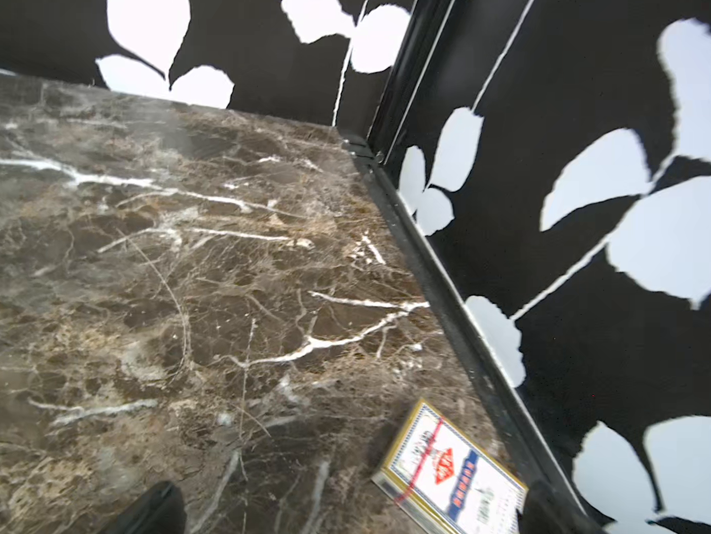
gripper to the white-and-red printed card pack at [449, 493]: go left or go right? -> Right.
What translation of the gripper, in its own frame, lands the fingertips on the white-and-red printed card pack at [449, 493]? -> 6.0 cm right / 9.9 cm down / 7.1 cm forward.
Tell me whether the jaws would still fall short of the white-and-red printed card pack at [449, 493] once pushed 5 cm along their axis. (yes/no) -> Yes.
